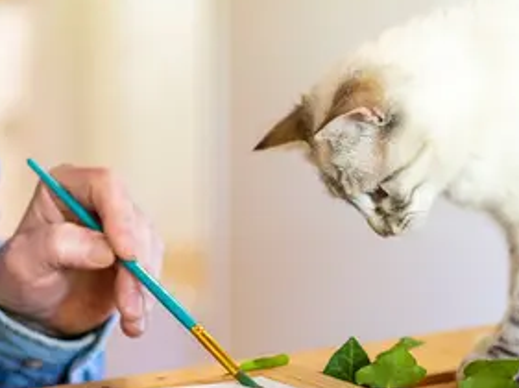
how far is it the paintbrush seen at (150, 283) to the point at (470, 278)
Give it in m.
~0.49 metres.
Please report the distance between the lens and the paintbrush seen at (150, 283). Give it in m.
~1.21 metres.
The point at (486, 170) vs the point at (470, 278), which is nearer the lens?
The point at (486, 170).
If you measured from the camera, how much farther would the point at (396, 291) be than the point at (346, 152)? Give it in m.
~0.53 metres.
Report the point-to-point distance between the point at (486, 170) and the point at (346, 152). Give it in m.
~0.09 metres.
